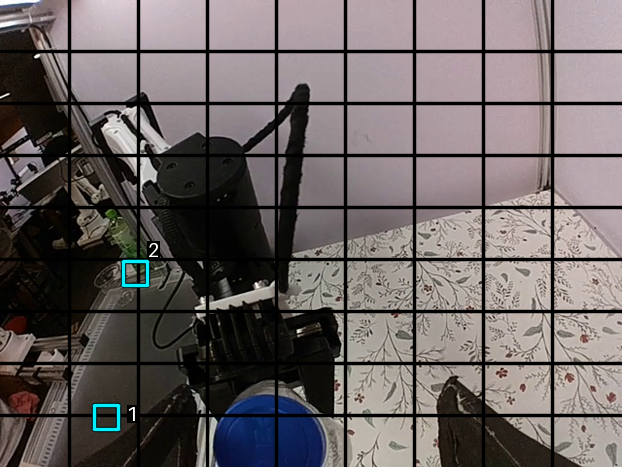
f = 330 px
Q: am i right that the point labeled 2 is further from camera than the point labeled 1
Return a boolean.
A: True
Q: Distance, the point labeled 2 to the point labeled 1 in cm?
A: The straight-line distance between the point labeled 2 and the point labeled 1 is 46.3 cm.
